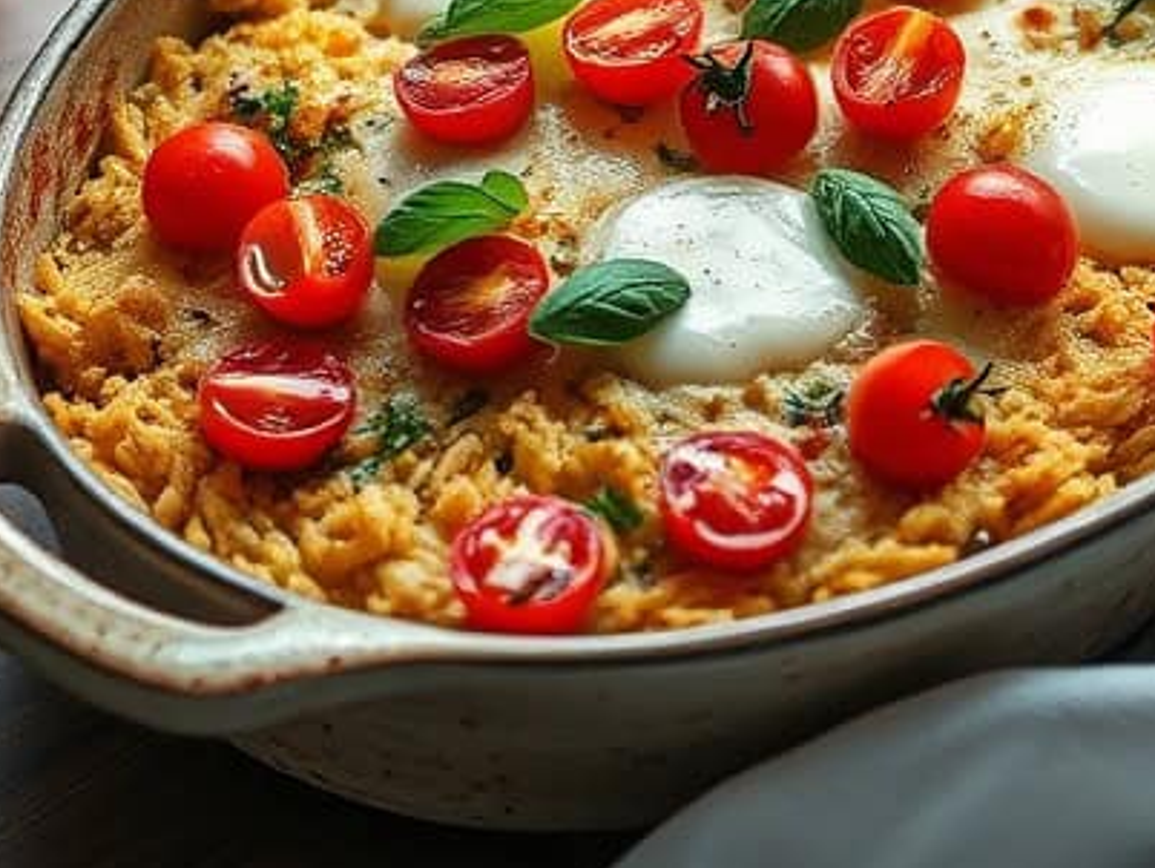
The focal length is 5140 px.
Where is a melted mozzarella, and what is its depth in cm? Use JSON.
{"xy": [734, 280], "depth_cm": 99.1}
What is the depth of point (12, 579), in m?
0.900
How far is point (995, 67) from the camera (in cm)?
104.0
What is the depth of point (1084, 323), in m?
0.991
